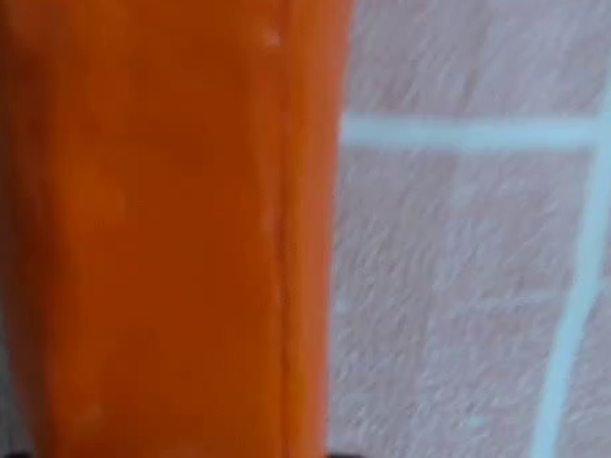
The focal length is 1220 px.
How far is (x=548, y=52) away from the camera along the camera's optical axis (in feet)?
0.389

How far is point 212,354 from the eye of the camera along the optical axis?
0.086 metres

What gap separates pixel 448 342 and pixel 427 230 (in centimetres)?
1.3

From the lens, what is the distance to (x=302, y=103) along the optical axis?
8.1cm

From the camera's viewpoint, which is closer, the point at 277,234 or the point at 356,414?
the point at 277,234

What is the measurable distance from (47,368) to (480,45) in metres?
0.053

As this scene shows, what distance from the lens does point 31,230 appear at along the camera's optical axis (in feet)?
0.267

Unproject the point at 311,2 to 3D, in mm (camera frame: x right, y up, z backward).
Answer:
(0, 14, -78)

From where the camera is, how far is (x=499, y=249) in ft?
0.415

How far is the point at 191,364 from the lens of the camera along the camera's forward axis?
0.086 metres

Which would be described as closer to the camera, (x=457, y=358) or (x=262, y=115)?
(x=262, y=115)

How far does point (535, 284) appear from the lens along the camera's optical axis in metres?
0.129

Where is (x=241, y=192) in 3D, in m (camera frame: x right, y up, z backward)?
(-0.004, 0.002, -0.081)

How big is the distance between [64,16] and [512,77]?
0.183 feet

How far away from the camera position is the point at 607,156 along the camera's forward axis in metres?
0.125

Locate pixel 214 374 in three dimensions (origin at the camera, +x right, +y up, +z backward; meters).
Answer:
(-0.006, -0.010, -0.087)

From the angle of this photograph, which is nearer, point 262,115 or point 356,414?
point 262,115

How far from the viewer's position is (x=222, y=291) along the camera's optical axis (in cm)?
8.4

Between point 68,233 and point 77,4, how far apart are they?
16mm

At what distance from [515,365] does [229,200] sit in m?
0.061

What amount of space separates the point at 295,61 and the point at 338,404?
59 mm
